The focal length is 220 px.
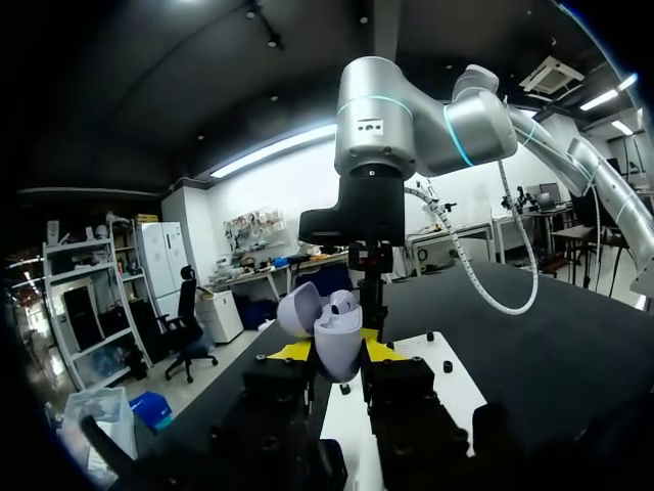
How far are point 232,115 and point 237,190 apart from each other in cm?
134.4

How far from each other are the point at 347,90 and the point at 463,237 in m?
2.985

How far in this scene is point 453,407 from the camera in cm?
14.5

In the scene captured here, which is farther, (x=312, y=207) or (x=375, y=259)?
(x=312, y=207)

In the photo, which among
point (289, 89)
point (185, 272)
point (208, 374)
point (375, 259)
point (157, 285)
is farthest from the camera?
point (289, 89)

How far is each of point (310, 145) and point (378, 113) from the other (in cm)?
336.8

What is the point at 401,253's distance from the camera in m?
2.966

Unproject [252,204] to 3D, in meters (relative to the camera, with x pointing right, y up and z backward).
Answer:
(-1.481, 0.883, -3.294)

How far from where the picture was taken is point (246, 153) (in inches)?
106.52

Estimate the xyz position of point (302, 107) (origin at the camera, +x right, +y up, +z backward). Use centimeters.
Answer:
(-59.9, 228.3, -268.8)

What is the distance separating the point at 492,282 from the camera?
42.2 cm

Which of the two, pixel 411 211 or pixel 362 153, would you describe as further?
pixel 411 211

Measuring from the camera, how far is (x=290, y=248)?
322.9cm

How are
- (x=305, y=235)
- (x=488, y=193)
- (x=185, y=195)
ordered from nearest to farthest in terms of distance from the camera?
1. (x=305, y=235)
2. (x=488, y=193)
3. (x=185, y=195)

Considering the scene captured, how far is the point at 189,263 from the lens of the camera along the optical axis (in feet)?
9.408

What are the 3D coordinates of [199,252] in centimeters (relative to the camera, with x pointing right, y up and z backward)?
(-234.8, 8.5, -300.5)

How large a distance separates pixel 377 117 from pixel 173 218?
404.3 cm

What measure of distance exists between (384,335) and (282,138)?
3.044 meters

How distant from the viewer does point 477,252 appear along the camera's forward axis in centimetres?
266.4

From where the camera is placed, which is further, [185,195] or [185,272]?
[185,195]

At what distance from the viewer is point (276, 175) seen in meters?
3.209

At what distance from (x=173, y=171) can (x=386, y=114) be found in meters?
4.380

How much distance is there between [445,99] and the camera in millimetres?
2325
